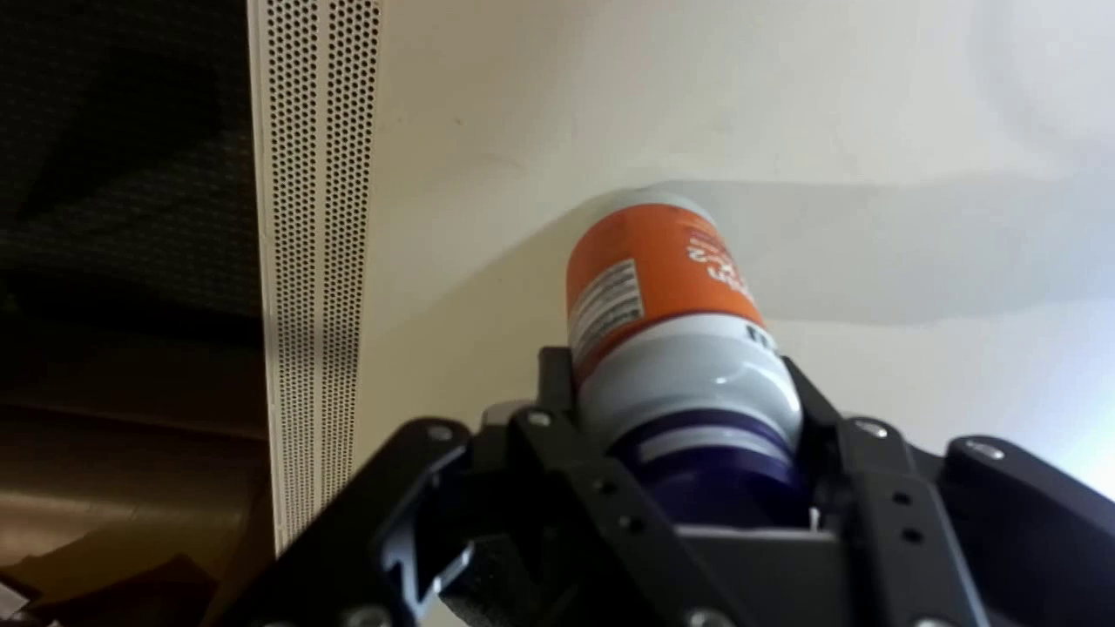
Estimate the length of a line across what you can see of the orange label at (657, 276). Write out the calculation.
Real size: about 4.6 cm
Endpoints: (567, 305), (729, 255)
Apparent size = sqrt((729 - 567)^2 + (305 - 255)^2) = 170 px
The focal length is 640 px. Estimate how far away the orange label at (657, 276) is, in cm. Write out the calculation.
Distance from the camera = focal length * real size / apparent size = 640 * 4.6 / 170 = 17.3 cm
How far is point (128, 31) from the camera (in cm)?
93.8
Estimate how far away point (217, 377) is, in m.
1.173
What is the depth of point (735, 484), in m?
0.118
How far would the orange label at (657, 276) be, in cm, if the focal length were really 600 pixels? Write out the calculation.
Distance from the camera = focal length * real size / apparent size = 600 * 4.6 / 170 = 16.2 cm
